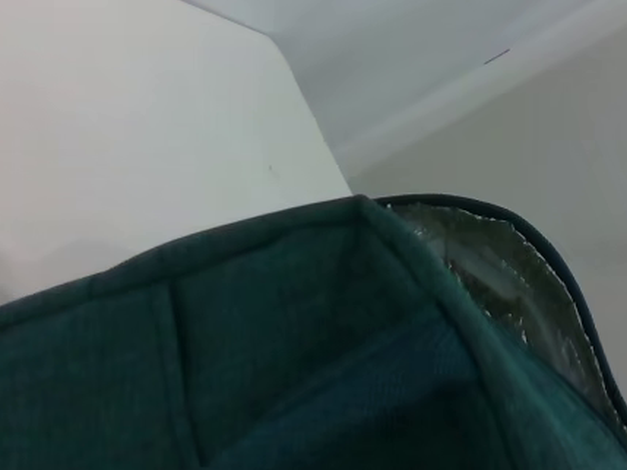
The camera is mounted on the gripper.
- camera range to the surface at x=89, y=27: 526 mm.
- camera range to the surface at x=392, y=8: 867 mm.
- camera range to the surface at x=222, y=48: 694 mm.
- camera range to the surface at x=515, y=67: 1351 mm.
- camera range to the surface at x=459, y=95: 1372 mm.
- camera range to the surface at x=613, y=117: 1470 mm.
